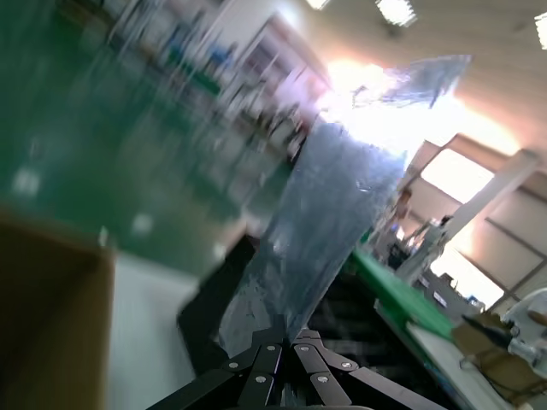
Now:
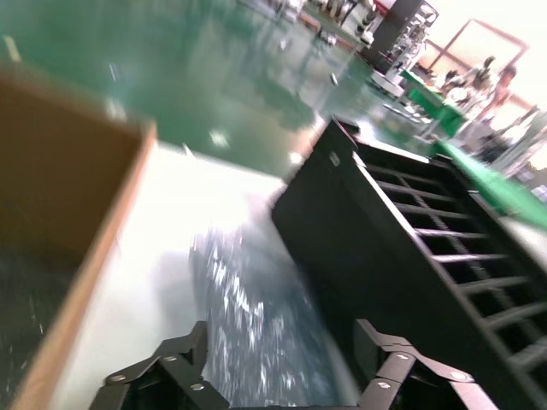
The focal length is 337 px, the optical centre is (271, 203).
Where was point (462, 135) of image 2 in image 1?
[372, 242]
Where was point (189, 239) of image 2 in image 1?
hidden
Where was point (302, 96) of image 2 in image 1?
[231, 191]
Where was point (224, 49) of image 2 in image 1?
[159, 141]
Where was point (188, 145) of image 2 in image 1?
[107, 231]
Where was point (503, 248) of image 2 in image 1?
[397, 355]
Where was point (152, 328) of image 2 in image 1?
out of view
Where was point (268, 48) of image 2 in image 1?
[202, 146]
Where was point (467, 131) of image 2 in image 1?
[375, 238]
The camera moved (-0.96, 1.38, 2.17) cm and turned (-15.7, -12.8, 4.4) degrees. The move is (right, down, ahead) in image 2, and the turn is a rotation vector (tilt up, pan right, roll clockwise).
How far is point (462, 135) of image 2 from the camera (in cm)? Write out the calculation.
Match in image 1: (372, 242)
Lens distortion: small
Without the rotation = (372, 242) rotated by (15.7, 12.8, -4.4) degrees = (463, 136)
Shift in x = 463 - 462 = 1 px, too small to triangulate
Depth ≈ 541.0 cm
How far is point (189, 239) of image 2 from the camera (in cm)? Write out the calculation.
Match in image 1: hidden, so can't triangulate
Depth ≈ 38.0 cm
